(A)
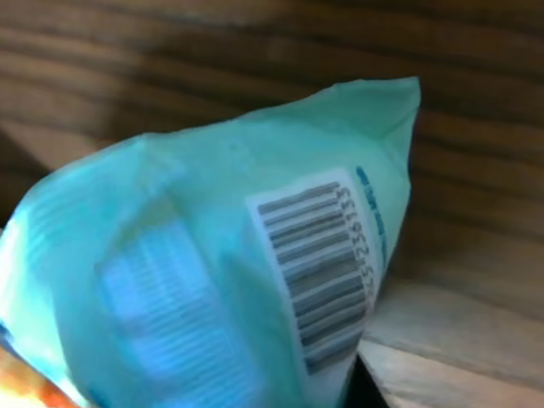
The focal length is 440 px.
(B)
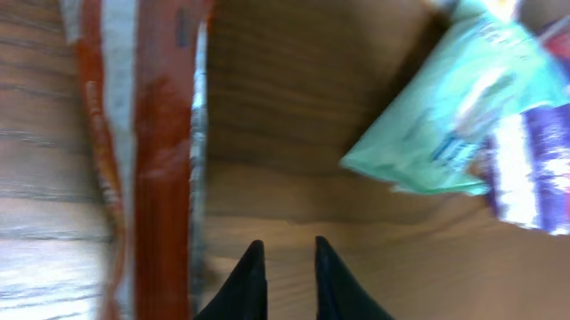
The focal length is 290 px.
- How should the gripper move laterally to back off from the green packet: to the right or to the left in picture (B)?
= left
